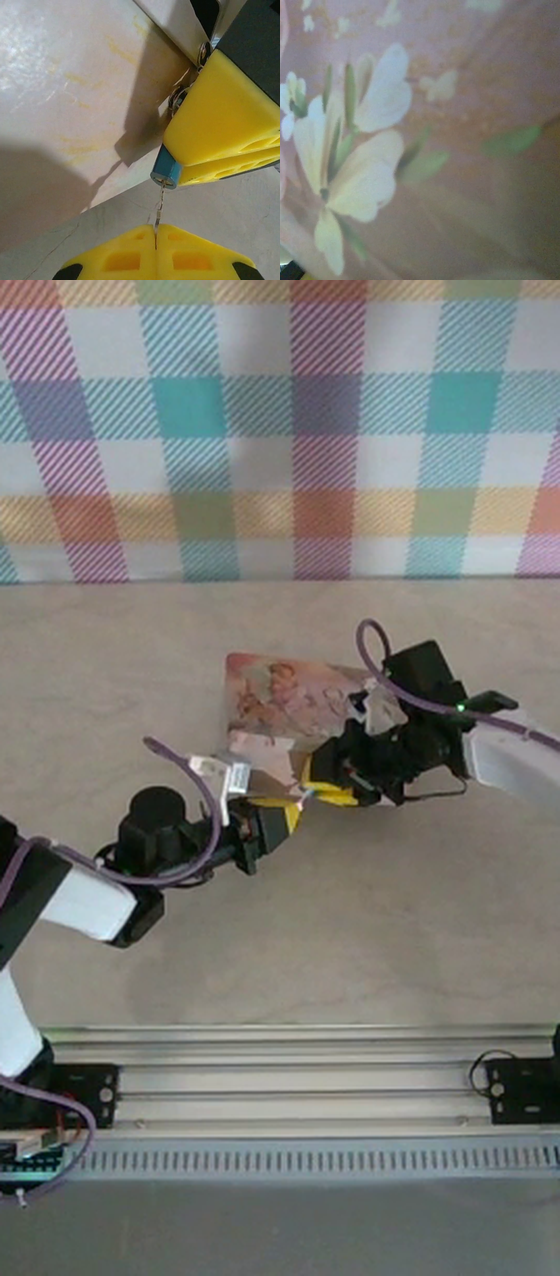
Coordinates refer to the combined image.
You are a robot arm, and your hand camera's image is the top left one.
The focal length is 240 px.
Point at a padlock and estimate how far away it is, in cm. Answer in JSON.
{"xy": [165, 171], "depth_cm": 9.0}
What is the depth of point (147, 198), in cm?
25.0
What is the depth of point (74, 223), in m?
0.184
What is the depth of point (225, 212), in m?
0.322
